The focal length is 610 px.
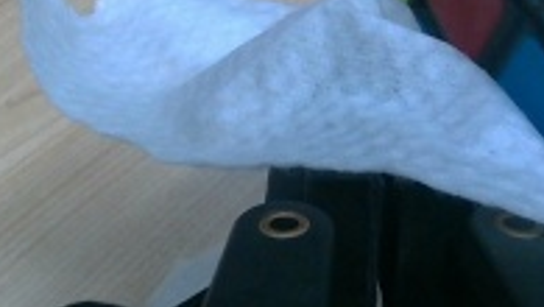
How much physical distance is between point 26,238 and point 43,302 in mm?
21

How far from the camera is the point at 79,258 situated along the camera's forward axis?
0.605 feet

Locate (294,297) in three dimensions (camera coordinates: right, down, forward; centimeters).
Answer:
(0.2, 1.4, 6.2)

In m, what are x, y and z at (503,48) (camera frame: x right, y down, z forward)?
(0.031, -0.014, 0.077)

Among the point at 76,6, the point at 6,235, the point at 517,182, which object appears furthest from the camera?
the point at 76,6

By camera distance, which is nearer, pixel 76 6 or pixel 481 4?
pixel 481 4

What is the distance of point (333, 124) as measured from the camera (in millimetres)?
83

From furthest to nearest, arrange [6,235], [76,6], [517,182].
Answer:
[76,6] → [6,235] → [517,182]

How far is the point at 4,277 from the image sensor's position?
0.18 meters

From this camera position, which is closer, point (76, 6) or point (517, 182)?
point (517, 182)

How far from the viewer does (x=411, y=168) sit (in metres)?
0.08

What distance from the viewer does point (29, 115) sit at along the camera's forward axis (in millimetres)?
210

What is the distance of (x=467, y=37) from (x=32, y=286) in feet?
0.48

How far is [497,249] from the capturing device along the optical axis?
66 mm

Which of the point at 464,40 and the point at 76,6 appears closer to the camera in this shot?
the point at 464,40

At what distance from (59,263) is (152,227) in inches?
1.09

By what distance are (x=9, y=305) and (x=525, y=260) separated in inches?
6.08

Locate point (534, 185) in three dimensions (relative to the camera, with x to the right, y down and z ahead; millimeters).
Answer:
(30, 4, 69)

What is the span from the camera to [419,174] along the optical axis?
3.04 inches

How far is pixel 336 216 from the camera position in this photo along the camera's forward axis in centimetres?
8.1

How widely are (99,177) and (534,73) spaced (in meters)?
0.15

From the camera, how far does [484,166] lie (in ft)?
0.24

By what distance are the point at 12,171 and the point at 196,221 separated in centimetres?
6.2
